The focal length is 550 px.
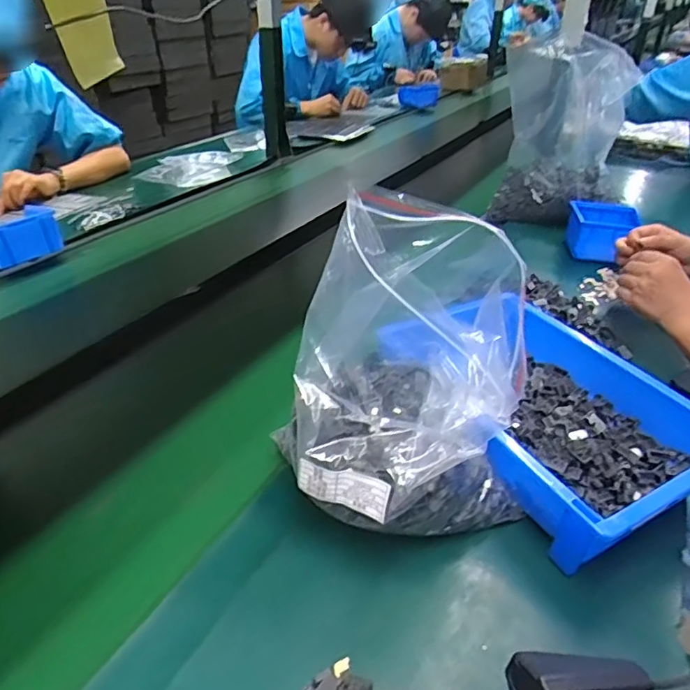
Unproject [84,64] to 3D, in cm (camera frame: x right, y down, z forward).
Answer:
(-44.2, -47.5, 92.9)

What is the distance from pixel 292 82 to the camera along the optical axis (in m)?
2.187

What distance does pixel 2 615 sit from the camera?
1.332 ft

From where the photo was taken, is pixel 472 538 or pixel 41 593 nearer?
pixel 41 593

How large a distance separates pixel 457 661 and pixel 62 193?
1277 millimetres

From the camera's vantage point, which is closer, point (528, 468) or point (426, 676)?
point (426, 676)

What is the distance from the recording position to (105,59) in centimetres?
97.8

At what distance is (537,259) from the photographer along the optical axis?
110.3cm

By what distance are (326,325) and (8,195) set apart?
104.4 cm

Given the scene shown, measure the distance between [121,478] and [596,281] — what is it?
775 mm

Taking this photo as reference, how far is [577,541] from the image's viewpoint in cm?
42.7

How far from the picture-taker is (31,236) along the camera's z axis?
2.969 feet

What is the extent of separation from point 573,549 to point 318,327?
10.53 inches

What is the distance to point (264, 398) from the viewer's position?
2.045ft

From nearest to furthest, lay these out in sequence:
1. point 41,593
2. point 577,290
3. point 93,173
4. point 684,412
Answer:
1. point 41,593
2. point 684,412
3. point 577,290
4. point 93,173

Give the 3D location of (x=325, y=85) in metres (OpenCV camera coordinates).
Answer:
(-0.085, -1.104, 2.333)

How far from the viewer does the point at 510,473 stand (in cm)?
48.3

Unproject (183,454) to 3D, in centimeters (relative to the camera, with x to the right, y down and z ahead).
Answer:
(-16.4, 11.2, 55.7)

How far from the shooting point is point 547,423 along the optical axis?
54.6 cm

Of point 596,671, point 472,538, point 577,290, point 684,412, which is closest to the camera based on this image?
point 596,671

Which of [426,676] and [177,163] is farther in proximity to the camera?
[177,163]

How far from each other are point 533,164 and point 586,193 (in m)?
0.139

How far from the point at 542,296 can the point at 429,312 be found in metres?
0.420
